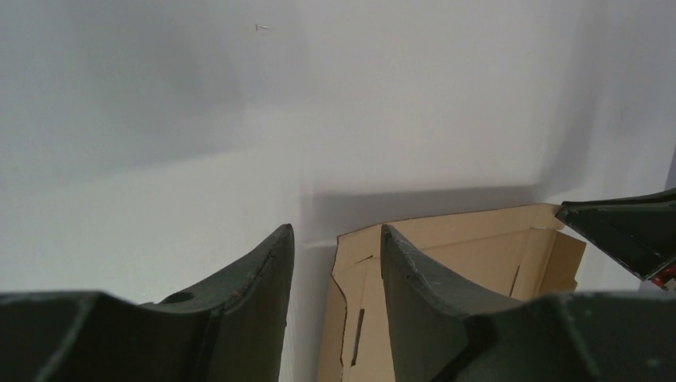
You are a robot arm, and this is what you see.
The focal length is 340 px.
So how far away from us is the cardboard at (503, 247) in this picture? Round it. about 32cm
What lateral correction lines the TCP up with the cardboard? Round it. right by 15cm
